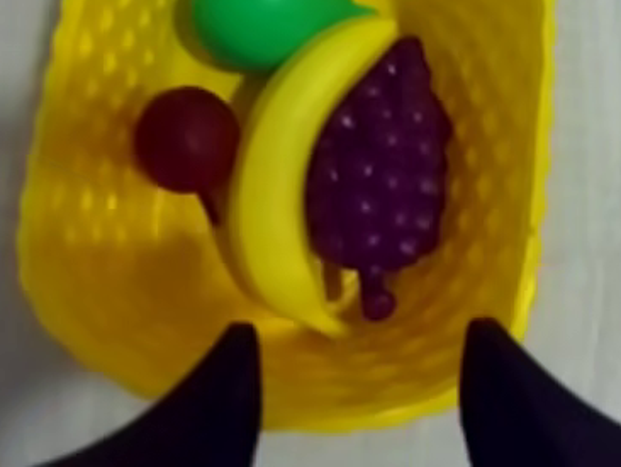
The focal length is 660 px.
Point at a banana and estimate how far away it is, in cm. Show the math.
Location: (274, 262)
Endpoints: (279, 312), (328, 29)
Size in pixels = √((328 - 279)² + (312 - 29)²) = 287 px
Real size ≈ 13.1 cm
Distance from the camera = focal length × real size / size in pixels = 660 × 13.1 / 287 = 30.1 cm
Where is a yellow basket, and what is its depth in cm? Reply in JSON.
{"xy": [136, 298], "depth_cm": 26.5}
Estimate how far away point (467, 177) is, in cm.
28.7
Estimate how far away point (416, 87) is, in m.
0.301
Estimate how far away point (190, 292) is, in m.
0.299
